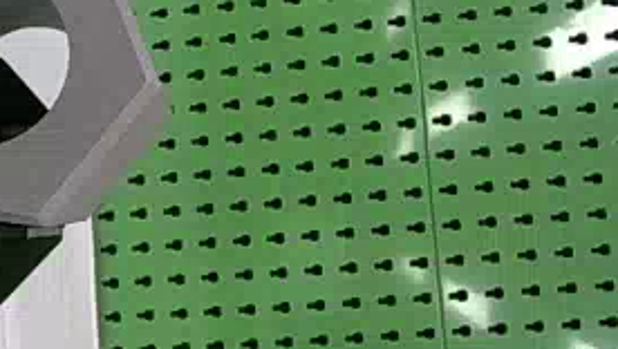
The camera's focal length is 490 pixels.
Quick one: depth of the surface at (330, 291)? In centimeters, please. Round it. 69 cm
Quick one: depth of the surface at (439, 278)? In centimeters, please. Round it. 69 cm
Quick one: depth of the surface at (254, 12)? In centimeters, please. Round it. 71 cm
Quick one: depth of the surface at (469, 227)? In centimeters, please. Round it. 70 cm
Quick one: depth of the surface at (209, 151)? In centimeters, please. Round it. 69 cm
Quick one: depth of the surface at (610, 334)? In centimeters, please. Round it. 69 cm
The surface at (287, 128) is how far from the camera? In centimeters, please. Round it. 70 cm
